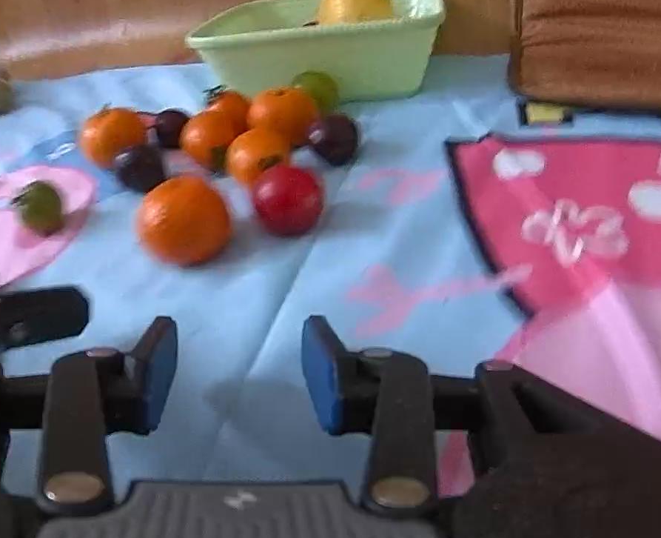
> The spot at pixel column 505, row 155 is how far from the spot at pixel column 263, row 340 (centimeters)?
~15.0 cm
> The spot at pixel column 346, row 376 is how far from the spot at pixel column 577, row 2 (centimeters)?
~40.3 cm
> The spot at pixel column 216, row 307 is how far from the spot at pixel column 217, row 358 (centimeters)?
~2.6 cm
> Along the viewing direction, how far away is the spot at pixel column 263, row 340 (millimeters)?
~180 mm
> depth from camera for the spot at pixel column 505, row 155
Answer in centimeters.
~25.3 cm
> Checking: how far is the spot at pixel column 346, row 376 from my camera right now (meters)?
~0.102 m
